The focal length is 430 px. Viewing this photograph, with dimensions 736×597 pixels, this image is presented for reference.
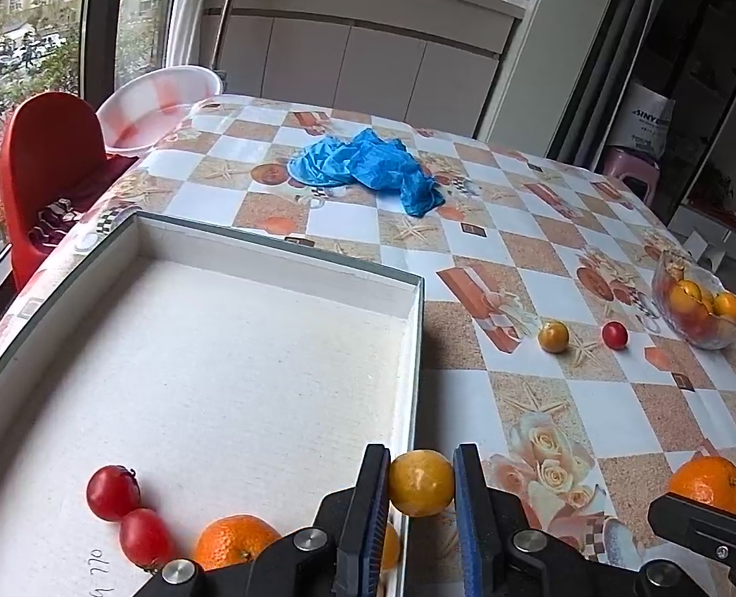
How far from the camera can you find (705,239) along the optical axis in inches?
84.24

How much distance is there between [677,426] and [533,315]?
0.150 meters

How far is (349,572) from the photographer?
7.0 centimetres

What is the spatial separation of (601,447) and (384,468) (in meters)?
0.200

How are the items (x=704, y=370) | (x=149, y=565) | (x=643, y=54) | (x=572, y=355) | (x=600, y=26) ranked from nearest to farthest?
(x=149, y=565)
(x=572, y=355)
(x=704, y=370)
(x=600, y=26)
(x=643, y=54)

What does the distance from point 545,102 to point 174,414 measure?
1.676 m

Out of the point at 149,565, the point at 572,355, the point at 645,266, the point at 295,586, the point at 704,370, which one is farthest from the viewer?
the point at 645,266

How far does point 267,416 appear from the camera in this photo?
0.213m

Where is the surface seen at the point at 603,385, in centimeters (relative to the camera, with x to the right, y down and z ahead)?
(17.4, 6.2, 28.3)

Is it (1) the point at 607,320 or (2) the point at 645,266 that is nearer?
(1) the point at 607,320

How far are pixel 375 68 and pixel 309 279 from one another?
148.5 centimetres

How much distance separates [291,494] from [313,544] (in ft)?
0.382

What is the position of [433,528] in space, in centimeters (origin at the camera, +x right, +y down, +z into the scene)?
(2.9, 10.9, 18.3)

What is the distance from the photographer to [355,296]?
289 millimetres

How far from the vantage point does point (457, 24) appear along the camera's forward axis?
137.2cm

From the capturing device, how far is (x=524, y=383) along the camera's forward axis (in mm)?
269

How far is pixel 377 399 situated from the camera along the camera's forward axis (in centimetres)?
23.6

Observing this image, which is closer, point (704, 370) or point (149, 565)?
point (149, 565)

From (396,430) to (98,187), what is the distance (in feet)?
3.036

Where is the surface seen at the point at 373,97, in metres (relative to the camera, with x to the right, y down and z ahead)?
(0.003, -0.789, 1.571)

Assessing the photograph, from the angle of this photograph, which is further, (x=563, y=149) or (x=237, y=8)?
(x=563, y=149)

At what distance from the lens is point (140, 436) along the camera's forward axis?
0.611 ft

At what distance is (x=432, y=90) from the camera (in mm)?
1548
